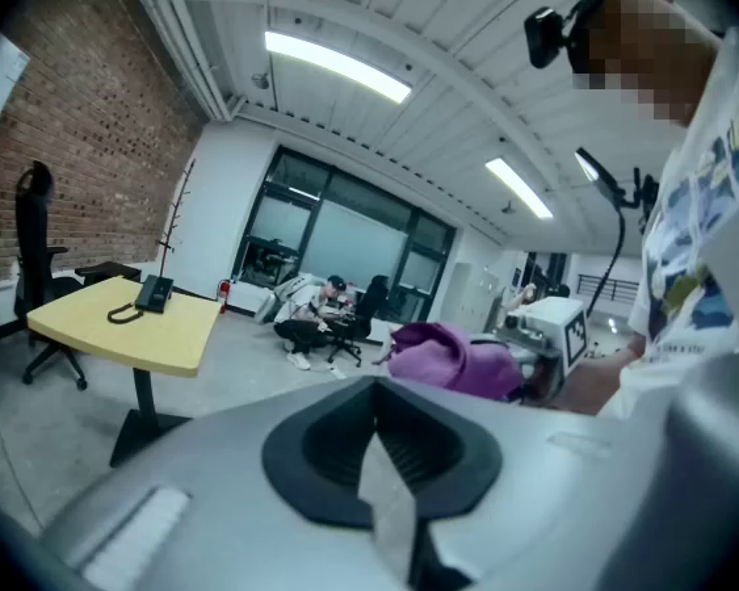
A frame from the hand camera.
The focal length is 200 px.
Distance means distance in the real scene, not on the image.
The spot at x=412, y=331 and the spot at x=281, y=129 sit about 3.15 m from each other.
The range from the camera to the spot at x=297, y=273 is 2.79 m.
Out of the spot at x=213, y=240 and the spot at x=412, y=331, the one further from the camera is the spot at x=213, y=240.
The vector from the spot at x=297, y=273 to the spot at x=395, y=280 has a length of 1.60 m.
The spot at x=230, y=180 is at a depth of 2.01 m.
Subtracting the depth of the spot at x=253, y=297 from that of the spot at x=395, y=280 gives 0.92 m.
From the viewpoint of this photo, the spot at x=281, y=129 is 2.01 m away.
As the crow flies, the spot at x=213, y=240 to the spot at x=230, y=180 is 0.82 m.
